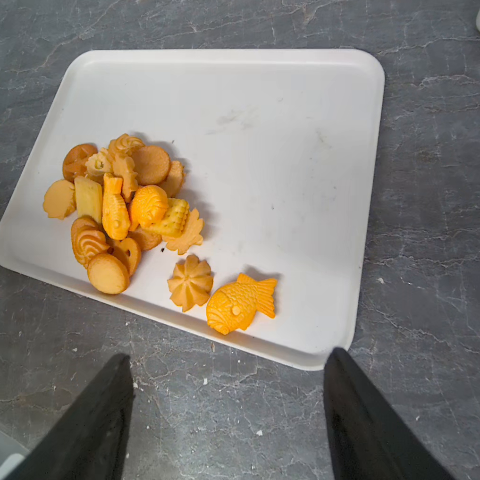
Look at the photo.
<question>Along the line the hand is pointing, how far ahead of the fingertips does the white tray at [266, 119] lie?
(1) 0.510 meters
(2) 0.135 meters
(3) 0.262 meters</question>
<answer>(3) 0.262 meters</answer>
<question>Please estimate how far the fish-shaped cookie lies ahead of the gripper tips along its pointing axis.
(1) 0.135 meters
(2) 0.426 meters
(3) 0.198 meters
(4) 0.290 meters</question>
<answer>(1) 0.135 meters</answer>
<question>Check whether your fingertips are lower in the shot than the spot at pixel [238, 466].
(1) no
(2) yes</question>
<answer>(1) no</answer>
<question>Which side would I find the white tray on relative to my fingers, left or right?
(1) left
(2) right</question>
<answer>(2) right</answer>
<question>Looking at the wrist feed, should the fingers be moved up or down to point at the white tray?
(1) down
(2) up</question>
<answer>(2) up</answer>
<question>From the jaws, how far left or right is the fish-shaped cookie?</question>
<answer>0.014 meters right.</answer>
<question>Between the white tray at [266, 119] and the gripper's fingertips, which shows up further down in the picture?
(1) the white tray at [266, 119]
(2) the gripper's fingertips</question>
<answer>(2) the gripper's fingertips</answer>
